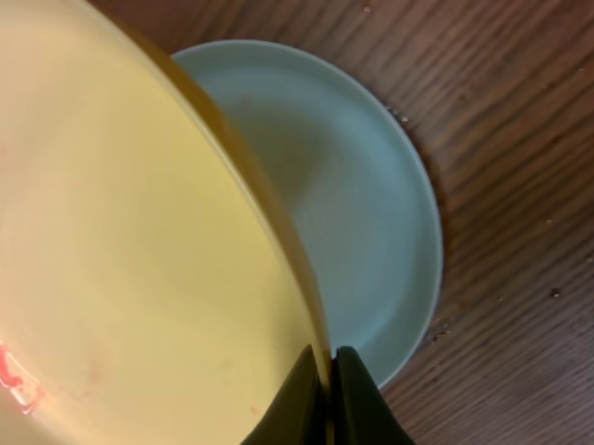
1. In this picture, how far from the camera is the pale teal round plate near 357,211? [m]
Depth: 0.188 m.
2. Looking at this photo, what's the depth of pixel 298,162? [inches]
Roughly 7.7 in.
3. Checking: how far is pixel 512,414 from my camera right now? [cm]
Around 18.8 cm.
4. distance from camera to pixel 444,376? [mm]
Roughly 196 mm from the viewpoint.
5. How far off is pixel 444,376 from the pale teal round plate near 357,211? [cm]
About 9.4 cm apart.
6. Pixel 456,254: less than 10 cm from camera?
No
